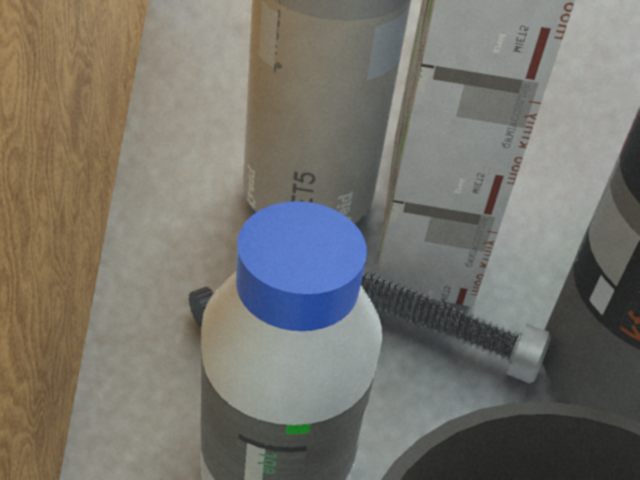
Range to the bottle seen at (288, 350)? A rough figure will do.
21 cm
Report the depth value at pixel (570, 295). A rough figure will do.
29 cm
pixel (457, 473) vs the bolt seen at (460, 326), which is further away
the bolt seen at (460, 326)
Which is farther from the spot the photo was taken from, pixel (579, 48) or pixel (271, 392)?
pixel (579, 48)
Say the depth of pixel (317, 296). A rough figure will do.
20 cm
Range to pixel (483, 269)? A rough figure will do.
32 cm
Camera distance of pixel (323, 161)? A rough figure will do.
32 cm
